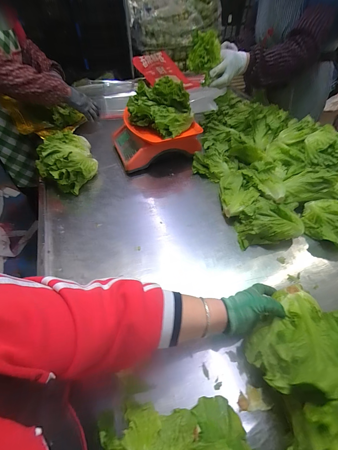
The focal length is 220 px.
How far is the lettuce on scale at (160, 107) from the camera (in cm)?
73.8
